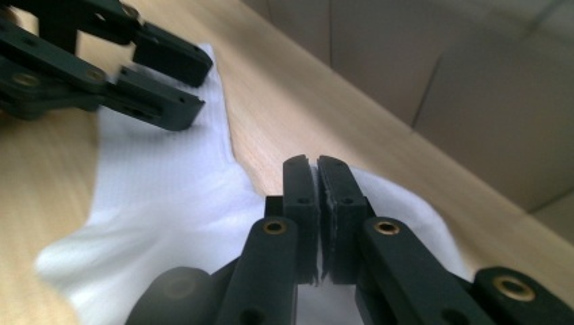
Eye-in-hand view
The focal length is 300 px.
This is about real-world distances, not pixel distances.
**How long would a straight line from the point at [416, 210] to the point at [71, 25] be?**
~17.9 centimeters.

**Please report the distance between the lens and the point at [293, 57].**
~18.5 centimeters.

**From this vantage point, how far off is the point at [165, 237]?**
~11.5 centimeters.

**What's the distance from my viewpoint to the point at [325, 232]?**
~8.4 centimeters.

